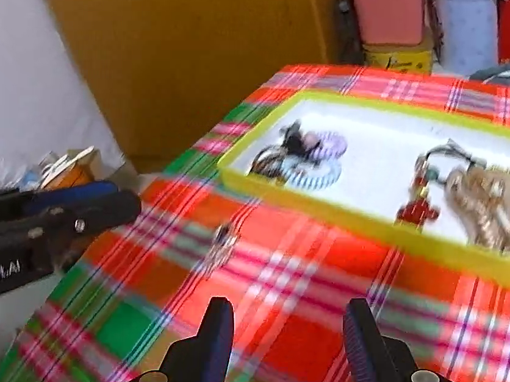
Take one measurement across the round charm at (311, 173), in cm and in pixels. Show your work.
Real size: about 5.3 cm
Opposite edges: (282, 172), (340, 175)
Size in the image = sqrt((340 - 282)^2 + (175 - 172)^2) = 58 px
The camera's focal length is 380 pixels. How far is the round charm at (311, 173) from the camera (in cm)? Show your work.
Depth = focal length * real size / size in the image = 380 * 5.3 / 58 = 34.7 cm
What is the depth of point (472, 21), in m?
0.849
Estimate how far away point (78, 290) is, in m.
0.313
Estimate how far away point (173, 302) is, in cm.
28.4
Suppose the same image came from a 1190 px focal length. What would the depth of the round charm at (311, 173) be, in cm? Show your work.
Depth = focal length * real size / size in the image = 1190 * 5.3 / 58 = 108.7 cm
